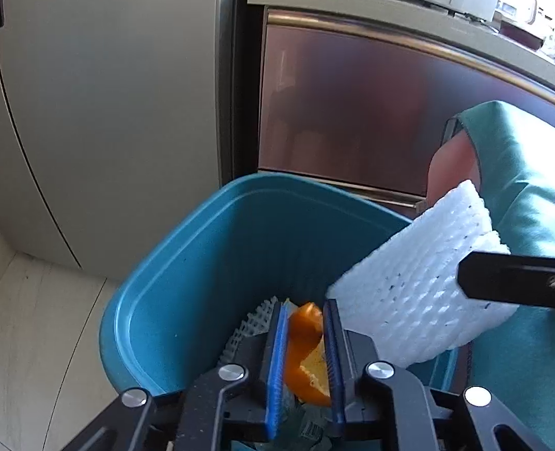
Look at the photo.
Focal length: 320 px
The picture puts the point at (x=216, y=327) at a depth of twenty-nine centimetres.
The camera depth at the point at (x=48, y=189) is sixty-four centimetres.
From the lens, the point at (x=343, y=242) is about twenty-six centimetres away.
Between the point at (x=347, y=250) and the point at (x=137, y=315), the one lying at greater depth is the point at (x=347, y=250).
